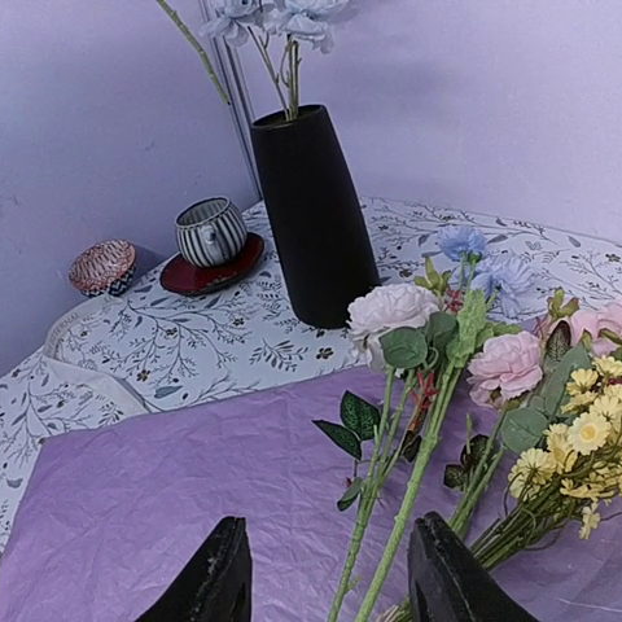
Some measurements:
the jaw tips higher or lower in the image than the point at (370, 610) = higher
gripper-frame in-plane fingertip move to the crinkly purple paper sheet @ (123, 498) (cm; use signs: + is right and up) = (-17.1, -19.8)
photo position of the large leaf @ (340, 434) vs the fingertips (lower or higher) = higher
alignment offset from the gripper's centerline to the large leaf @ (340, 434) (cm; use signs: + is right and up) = (1.1, -11.2)
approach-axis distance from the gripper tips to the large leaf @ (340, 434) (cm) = 16.3
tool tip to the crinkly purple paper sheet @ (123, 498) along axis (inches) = 6.5
